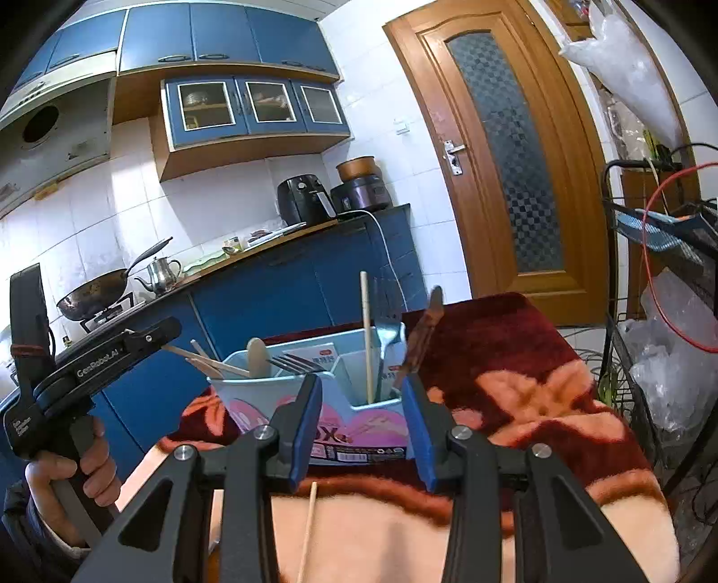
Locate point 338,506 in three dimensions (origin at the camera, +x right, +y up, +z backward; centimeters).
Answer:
(-1.7, -15.6, -18.0)

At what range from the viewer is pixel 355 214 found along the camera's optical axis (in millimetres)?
1298

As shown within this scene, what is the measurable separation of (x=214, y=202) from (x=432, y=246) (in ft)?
3.982

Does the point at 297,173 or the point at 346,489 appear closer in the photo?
the point at 346,489

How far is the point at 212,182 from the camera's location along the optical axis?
114.8 cm

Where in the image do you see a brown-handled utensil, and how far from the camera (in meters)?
(422, 337), 0.154 meters

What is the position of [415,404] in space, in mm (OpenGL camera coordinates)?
(21, -35, -98)

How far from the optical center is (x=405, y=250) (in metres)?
1.487

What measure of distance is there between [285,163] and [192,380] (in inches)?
53.12

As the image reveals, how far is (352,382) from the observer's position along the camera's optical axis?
25.7 cm

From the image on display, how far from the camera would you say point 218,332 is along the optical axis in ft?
2.467

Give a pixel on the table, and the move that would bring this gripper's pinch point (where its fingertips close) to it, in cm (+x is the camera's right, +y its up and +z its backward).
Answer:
(515, 358), offset (18.0, -1.9, -15.1)

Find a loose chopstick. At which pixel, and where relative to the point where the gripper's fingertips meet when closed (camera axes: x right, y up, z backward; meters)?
[308, 528], offset (-0.040, -0.132, -0.032)

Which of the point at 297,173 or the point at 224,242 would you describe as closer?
the point at 224,242

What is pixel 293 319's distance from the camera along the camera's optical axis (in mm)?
957

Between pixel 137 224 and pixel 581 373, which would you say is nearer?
pixel 581 373

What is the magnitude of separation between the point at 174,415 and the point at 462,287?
1503mm

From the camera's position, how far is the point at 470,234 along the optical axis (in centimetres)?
126.2

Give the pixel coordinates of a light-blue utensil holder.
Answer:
(359, 430)

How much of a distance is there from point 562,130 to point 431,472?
4.670ft

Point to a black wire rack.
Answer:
(663, 250)

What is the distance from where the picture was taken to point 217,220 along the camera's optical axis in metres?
1.186
